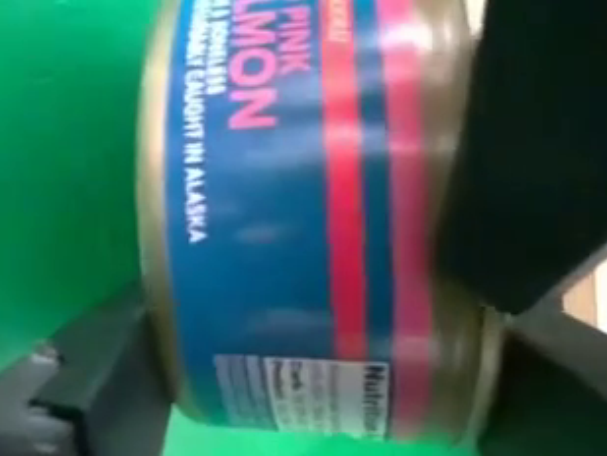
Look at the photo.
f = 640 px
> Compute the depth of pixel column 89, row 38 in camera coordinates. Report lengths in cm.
12.5
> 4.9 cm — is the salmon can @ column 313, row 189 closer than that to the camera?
no
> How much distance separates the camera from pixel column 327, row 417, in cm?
9.2
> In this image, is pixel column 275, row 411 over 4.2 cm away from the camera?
yes
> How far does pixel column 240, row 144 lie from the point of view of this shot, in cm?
7.8
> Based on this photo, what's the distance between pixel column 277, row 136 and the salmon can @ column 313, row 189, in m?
0.008
